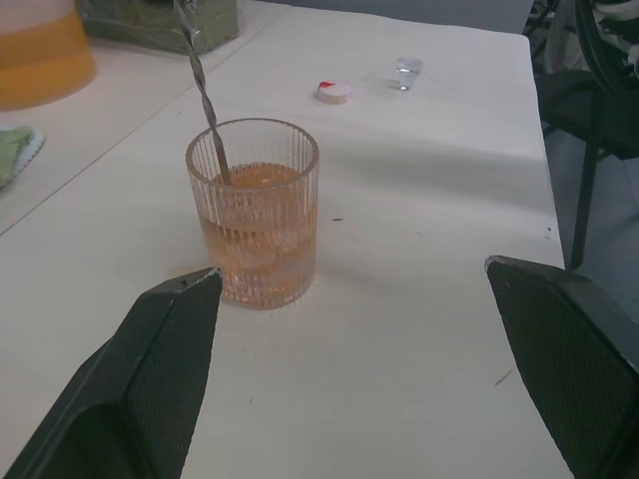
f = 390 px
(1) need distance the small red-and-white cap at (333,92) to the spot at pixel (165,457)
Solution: 417mm
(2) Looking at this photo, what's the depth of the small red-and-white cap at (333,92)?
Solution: 431mm
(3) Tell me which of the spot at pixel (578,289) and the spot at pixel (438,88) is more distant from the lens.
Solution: the spot at pixel (438,88)
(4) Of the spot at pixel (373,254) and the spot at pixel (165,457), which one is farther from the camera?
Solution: the spot at pixel (373,254)
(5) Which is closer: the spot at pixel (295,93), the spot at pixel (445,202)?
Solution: the spot at pixel (445,202)
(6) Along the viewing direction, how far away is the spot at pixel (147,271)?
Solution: 263mm
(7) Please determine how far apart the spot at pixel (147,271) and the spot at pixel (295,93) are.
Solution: 282mm
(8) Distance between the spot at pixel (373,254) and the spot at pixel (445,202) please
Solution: 89mm
